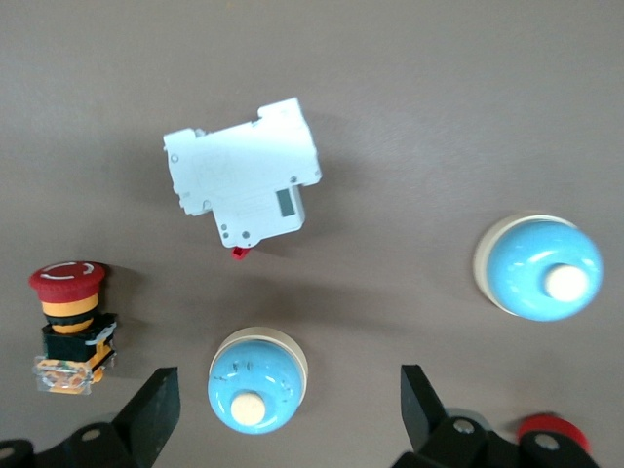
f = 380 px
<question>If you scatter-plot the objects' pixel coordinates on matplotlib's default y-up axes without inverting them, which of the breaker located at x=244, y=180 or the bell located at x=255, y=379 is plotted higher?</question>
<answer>the bell</answer>
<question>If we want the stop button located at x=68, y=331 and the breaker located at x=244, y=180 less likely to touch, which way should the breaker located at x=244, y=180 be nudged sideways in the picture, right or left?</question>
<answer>right</answer>
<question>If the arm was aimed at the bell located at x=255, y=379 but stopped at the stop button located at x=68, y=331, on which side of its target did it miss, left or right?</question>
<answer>left</answer>
